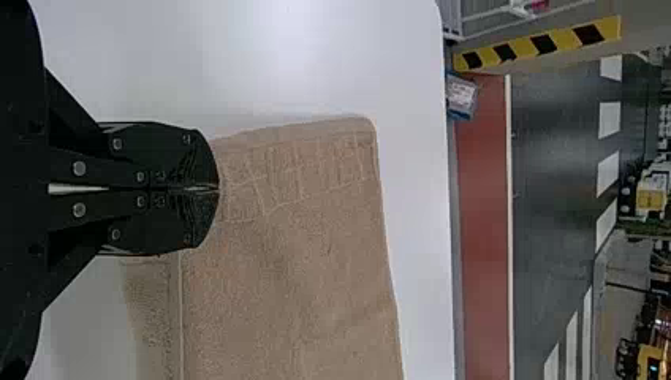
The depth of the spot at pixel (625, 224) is 690.2 cm.
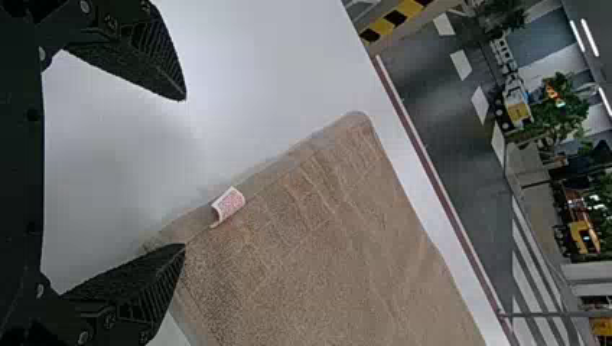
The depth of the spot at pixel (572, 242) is 734.2 cm.
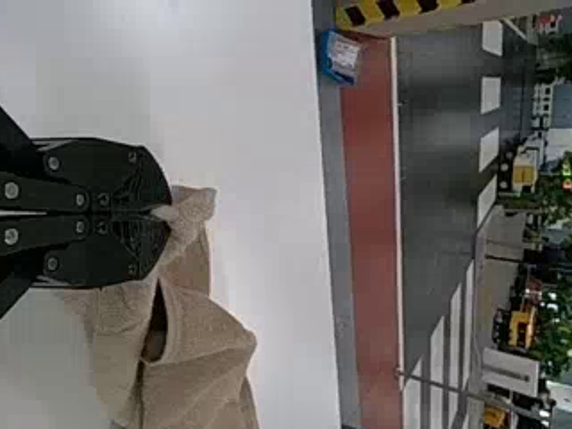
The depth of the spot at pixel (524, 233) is 935.3 cm.
